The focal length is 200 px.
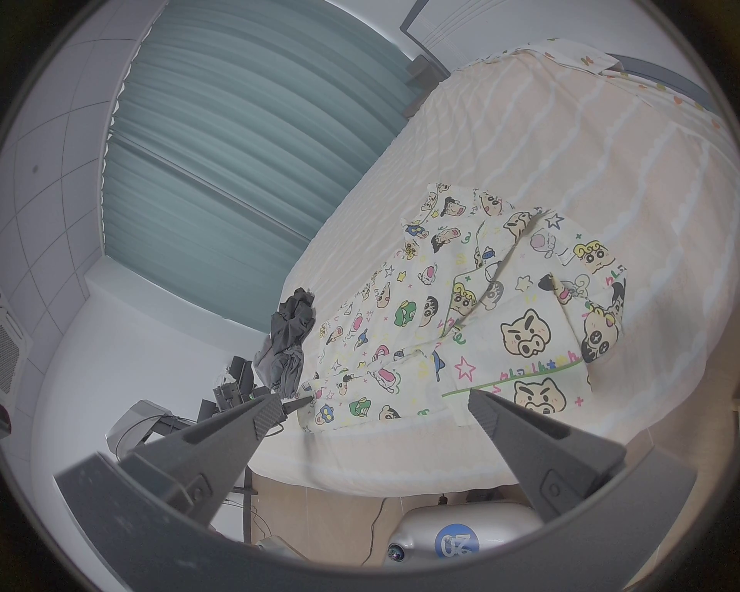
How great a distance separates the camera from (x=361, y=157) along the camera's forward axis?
1378mm

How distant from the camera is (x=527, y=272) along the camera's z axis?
0.672 feet

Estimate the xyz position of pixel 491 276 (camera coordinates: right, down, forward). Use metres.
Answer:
(0.162, -0.026, 0.240)

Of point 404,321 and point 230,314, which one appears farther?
point 230,314

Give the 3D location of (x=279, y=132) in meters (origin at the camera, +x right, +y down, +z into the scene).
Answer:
(-0.676, -1.225, 1.154)

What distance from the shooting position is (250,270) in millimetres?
1941

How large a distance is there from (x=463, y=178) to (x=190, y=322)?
2.96 meters

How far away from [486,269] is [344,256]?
0.57 m

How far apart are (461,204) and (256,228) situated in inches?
72.61

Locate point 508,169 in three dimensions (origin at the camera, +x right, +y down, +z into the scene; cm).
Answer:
(24.8, -22.5, 27.3)

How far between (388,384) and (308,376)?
1.129 feet

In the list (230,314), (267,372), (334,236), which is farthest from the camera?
(230,314)

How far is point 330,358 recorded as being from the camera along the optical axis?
48.0 centimetres

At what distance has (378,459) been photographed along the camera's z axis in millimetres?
257

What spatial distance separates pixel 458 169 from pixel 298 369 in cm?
73.4

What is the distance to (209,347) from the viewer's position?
202.6 cm

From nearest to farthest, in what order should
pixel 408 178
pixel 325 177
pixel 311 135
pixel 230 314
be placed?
1. pixel 408 178
2. pixel 311 135
3. pixel 325 177
4. pixel 230 314

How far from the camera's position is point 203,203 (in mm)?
1373

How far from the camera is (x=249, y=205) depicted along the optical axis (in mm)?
1490

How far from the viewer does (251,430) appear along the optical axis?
0.06 metres

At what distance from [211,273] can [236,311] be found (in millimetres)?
617

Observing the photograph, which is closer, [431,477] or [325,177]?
[431,477]

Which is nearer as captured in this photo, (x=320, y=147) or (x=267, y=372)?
(x=267, y=372)
